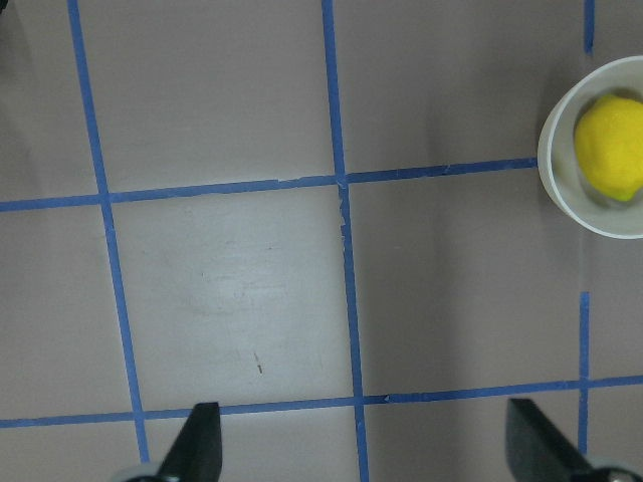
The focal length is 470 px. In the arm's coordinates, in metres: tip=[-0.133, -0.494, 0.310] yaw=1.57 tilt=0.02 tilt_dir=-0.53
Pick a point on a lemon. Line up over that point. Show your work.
Lemon: pixel (608, 136)
Going straight down, the gripper lands at: (341, 259)
Error right in the picture ≈ 0.231 m
Error up in the picture ≈ 0.112 m
Picture right, in the arm's axes = (cos(yaw), sin(yaw)) = (cos(1.57), sin(1.57)) = (0.001, 1.000)
Picture up, in the arm's axes = (-sin(yaw), cos(yaw)) = (-1.000, 0.001)
Move = error right * picture right + error up * picture up = 0.231 * (0.001, 1.000) + 0.112 * (-1.000, 0.001) = (-0.112, 0.231) m
Goal = tip + move = (-0.133, -0.494) + (-0.112, 0.231) = (-0.245, -0.263) m
Distance to move = sqrt((-0.112)^2 + 0.231^2) = 0.257 m
Lined up to begin with (within 0.02 m)? 0.257 >= 0.02, so no
